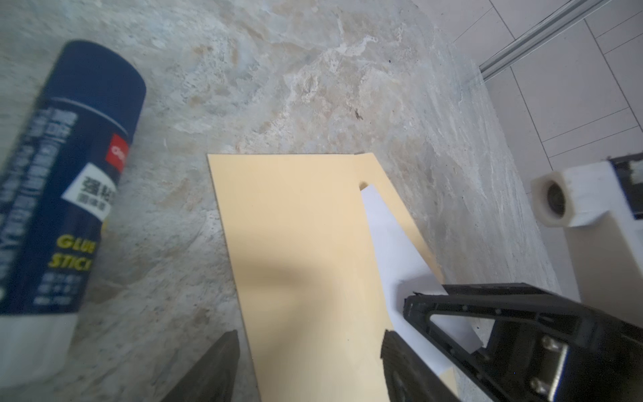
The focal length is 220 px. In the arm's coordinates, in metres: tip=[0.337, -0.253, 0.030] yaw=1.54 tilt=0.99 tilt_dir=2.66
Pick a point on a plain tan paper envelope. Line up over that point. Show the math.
Plain tan paper envelope: at (291, 207)
Where the gripper would land: (283, 339)
Gap right in the picture: about 0.001 m
Gap up in the picture: about 0.065 m
Picture right, in the arm's axes = (cos(yaw), sin(yaw)) = (cos(1.54), sin(1.54)) = (0.031, 1.000)
Picture up, in the arm's axes = (-sin(yaw), cos(yaw)) = (-1.000, 0.031)
Move = gap right * picture right + gap up * picture up = 0.001 * (0.031, 1.000) + 0.065 * (-1.000, 0.031) = (-0.065, 0.003) m
Goal = tip + move = (0.337, -0.253) + (-0.065, 0.003) = (0.272, -0.250) m
Length of the move = sqrt((-0.065)^2 + 0.003^2) = 0.065 m
Lined up to begin with (within 0.02 m)? 0.065 >= 0.02, so no
